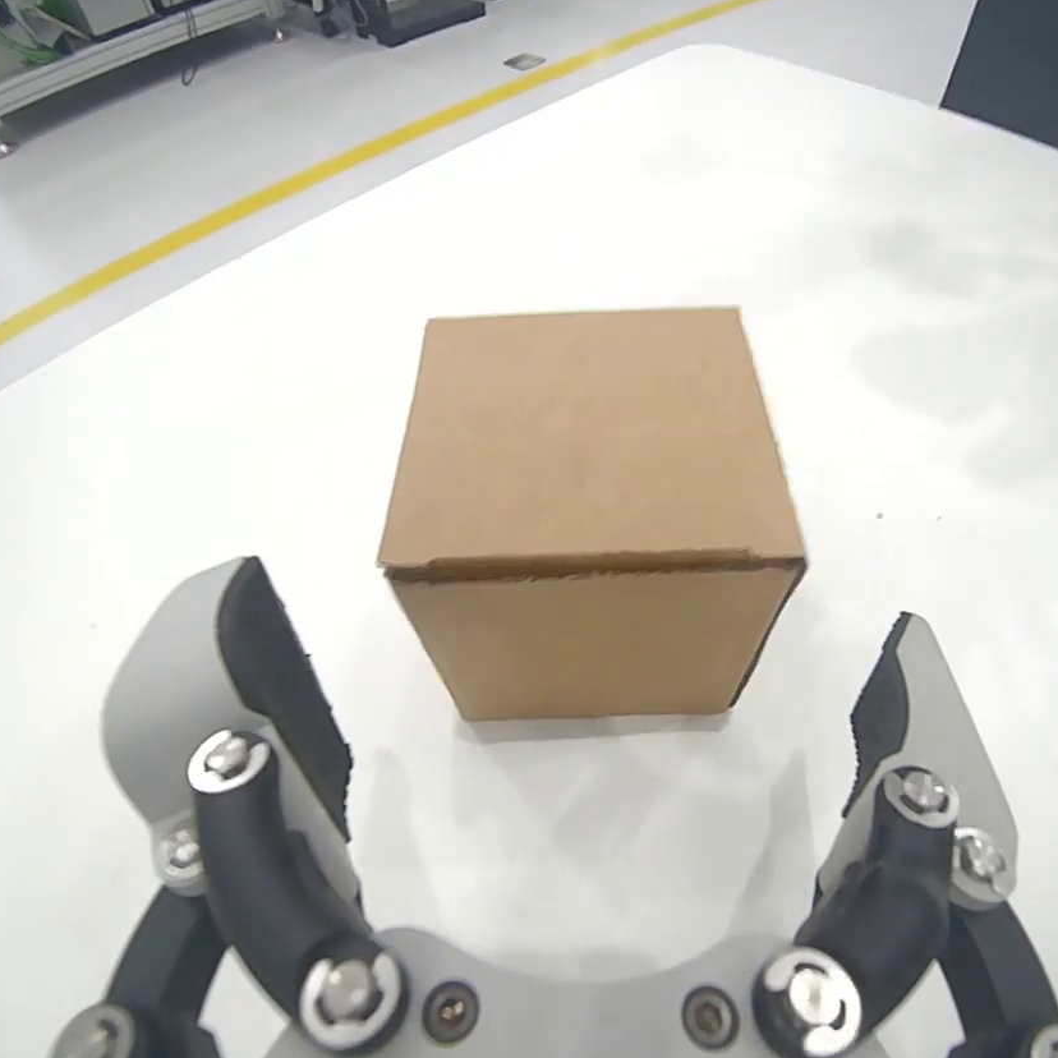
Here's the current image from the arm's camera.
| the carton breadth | 8.2 cm |
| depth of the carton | 12.2 cm |
